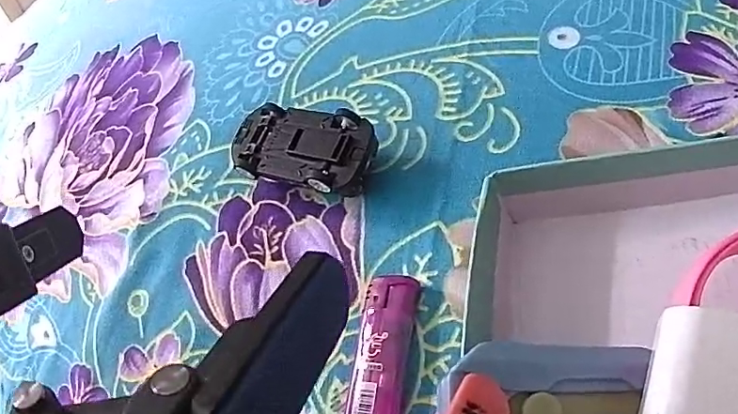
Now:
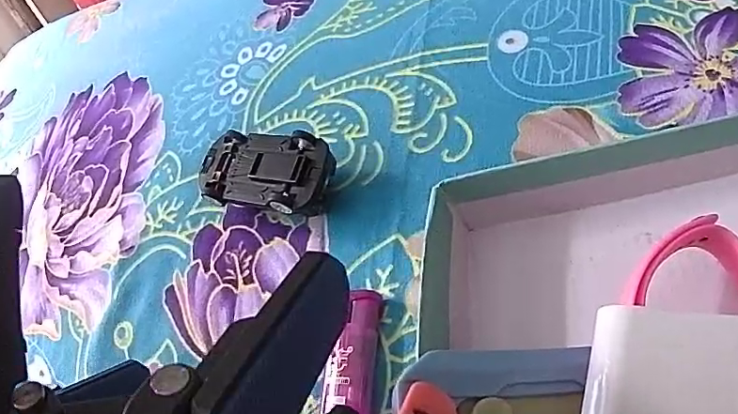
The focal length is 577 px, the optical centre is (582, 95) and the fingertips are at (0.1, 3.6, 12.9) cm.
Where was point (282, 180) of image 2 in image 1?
[322, 158]
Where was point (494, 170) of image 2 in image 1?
[546, 165]
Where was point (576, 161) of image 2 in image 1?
[628, 163]
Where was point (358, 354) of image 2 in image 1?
[393, 339]
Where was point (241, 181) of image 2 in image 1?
[277, 155]
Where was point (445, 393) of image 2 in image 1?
[497, 386]
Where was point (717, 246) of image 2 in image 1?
out of view
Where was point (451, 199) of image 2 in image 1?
[502, 191]
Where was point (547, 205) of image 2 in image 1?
[595, 203]
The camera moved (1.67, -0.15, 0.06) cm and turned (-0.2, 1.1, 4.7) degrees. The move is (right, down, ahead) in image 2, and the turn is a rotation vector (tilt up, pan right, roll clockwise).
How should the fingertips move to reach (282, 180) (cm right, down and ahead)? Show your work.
Same point in image 1: (322, 158)
Lens distortion: too large to triangulate
Depth by eye ≈ 20.9 cm
Right of the camera ≈ -12.1 cm
Down from the camera ≈ 3.5 cm
From the fingertips = (right, down, depth) - fingertips = (-12.1, 3.5, 20.9) - (0.1, 3.6, 12.9) = (-12.2, -0.1, 8.0) cm
Is that point where the fingertips would close? no
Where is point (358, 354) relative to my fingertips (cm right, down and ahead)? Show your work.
Same point in image 1: (393, 339)
Lens distortion: too large to triangulate
Depth by eye ≈ 17.4 cm
Right of the camera ≈ -7.7 cm
Down from the camera ≈ 9.0 cm
From the fingertips = (right, down, depth) - fingertips = (-7.7, 9.0, 17.4) - (0.1, 3.6, 12.9) = (-7.8, 5.4, 4.5) cm
Is that point where the fingertips would close? no
